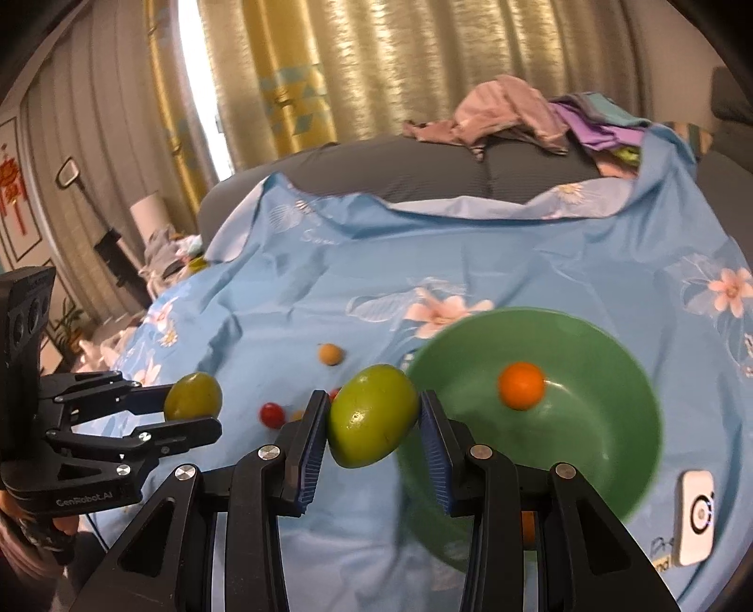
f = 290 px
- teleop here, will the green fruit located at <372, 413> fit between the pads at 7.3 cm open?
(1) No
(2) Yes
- (2)
